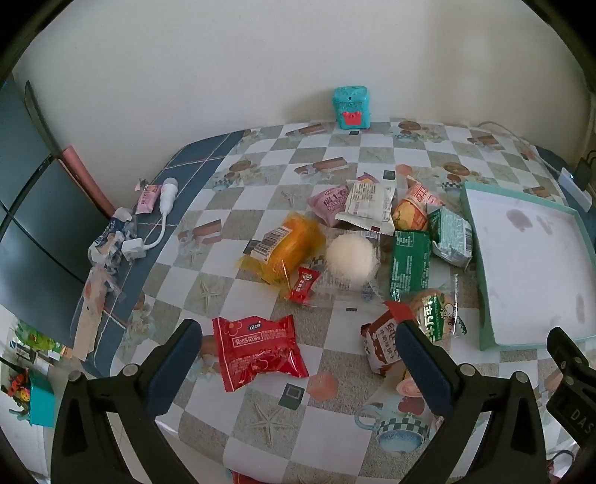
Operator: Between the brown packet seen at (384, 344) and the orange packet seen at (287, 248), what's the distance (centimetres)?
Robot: ~14.0 cm
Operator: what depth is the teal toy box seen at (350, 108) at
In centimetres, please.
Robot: ~39.8 cm
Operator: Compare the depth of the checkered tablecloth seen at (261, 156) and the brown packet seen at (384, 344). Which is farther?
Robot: The checkered tablecloth
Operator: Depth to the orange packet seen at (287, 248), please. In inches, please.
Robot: ~9.7 in
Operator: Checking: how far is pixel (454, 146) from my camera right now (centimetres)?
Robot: ~34.6 cm
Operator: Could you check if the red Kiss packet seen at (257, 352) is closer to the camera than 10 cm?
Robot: No
